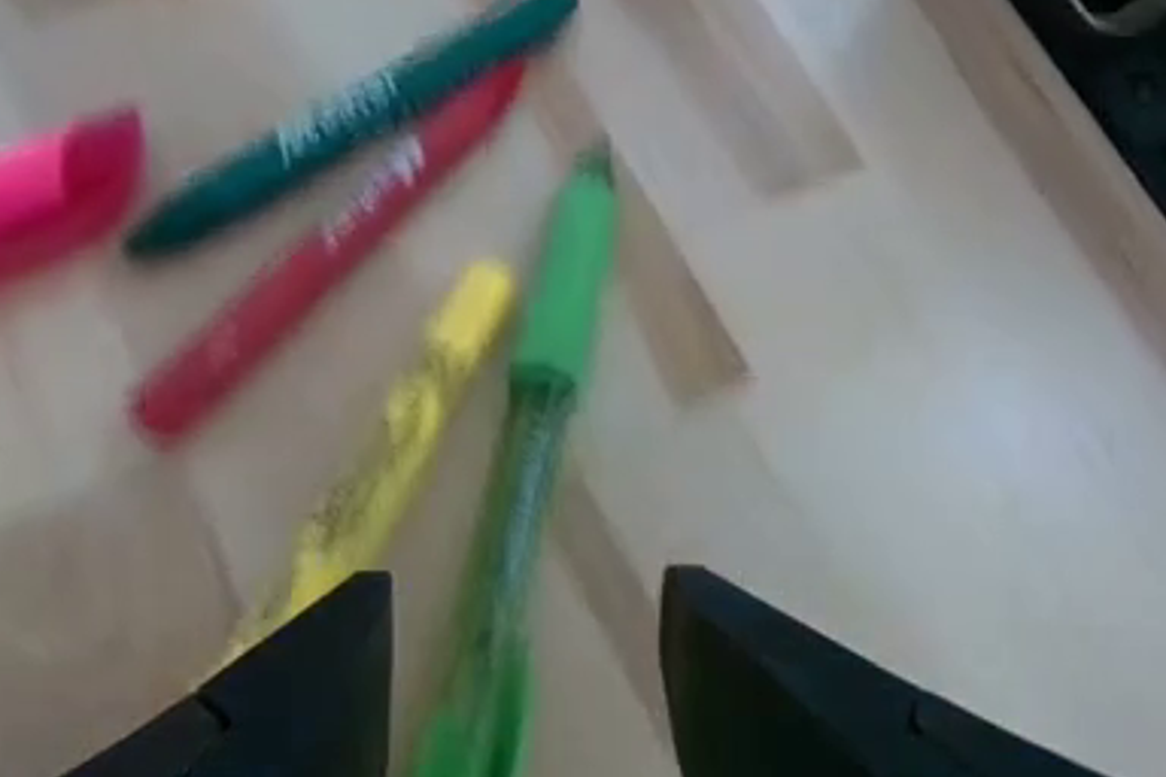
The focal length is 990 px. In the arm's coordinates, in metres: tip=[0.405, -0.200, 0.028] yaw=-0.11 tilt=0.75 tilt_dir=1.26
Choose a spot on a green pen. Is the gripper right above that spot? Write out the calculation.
Green pen: pixel (514, 484)
Where the gripper would land: (487, 656)
Offset right in the picture ≈ 0.004 m
Offset up in the picture ≈ 0.025 m
Picture right, in the arm's axes = (cos(yaw), sin(yaw)) = (cos(-0.11), sin(-0.11)) = (0.994, -0.110)
Picture up, in the arm's axes = (-sin(yaw), cos(yaw)) = (0.110, 0.994)
Move = offset right * picture right + offset up * picture up = 0.004 * (0.994, -0.110) + 0.025 * (0.110, 0.994) = (0.007, 0.024) m
Goal = tip + move = (0.405, -0.200) + (0.007, 0.024) = (0.412, -0.176) m
Length of the move = sqrt(0.007^2 + 0.024^2) = 0.025 m
Lined up (within 0.02 m)? 0.025 >= 0.02, so no
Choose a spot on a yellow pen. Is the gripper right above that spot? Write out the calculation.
Yellow pen: pixel (381, 453)
Where the gripper would land: (487, 656)
Offset right in the picture ≈ -0.015 m
Offset up in the picture ≈ 0.028 m
Picture right, in the arm's axes = (cos(yaw), sin(yaw)) = (cos(-0.11), sin(-0.11)) = (0.994, -0.110)
Picture up, in the arm's axes = (-sin(yaw), cos(yaw)) = (0.110, 0.994)
Move = offset right * picture right + offset up * picture up = -0.015 * (0.994, -0.110) + 0.028 * (0.110, 0.994) = (-0.012, 0.029) m
Goal = tip + move = (0.405, -0.200) + (-0.012, 0.029) = (0.393, -0.171) m
Length of the move = sqrt((-0.012)^2 + 0.029^2) = 0.031 m
Lined up (within 0.02 m)? 0.031 >= 0.02, so no
